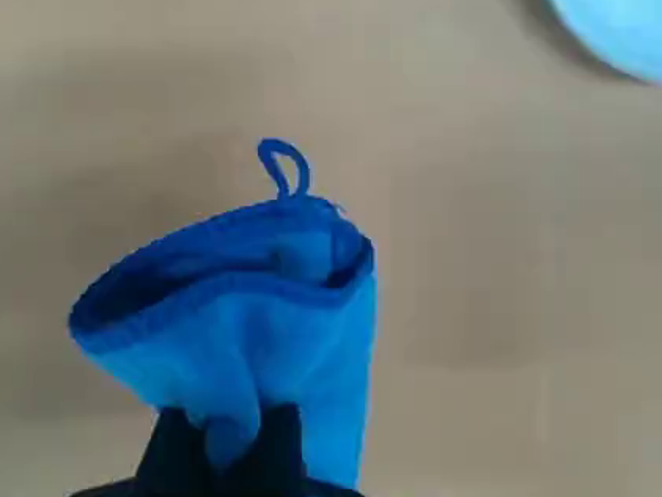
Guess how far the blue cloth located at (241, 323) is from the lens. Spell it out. five inches
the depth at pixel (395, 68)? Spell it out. thirteen inches
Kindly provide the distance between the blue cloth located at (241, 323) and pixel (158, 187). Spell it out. ten inches
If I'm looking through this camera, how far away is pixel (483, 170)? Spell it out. fourteen inches
